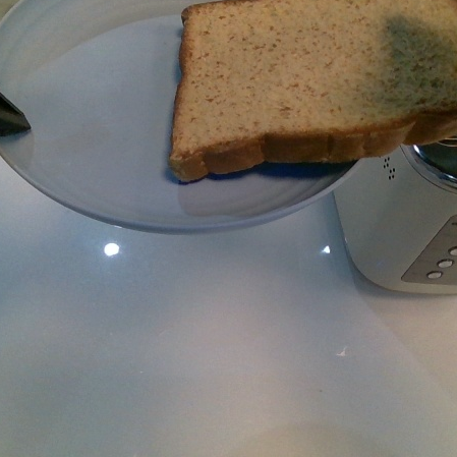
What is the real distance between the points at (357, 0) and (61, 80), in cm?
16.4
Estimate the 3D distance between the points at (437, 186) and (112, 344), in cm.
32.9
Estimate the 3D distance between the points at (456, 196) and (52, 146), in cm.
29.0
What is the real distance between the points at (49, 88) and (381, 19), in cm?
17.4
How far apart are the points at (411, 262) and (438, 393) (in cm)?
15.7
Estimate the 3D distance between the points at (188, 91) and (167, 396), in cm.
32.4
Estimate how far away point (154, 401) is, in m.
0.393
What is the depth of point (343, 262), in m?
0.456
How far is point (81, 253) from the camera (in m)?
0.461
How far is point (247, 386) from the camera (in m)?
0.372
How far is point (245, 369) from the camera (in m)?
0.408
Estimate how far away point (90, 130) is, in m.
0.208
